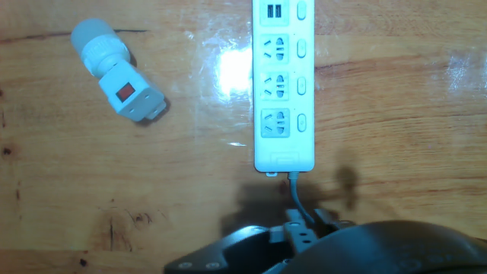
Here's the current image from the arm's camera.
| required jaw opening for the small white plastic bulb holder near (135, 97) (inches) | 1.5 |
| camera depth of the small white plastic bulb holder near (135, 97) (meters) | 0.347 |
